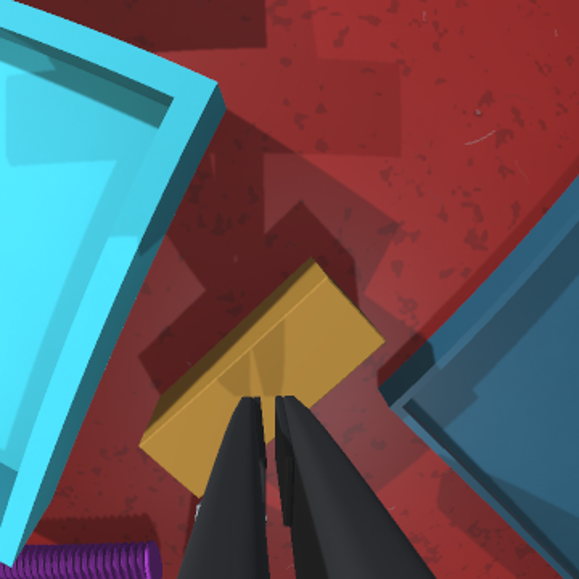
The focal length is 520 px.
Is the bolt located at 32,562 positioned to the left or right of the gripper in this frame? Answer: left
Identify whether point 208,467 is left or right of the gripper in the image. Answer: left
how much left or right till im lined up with point 179,219
Use cm. Round it. Write numbers in words. Answer: left: three centimetres
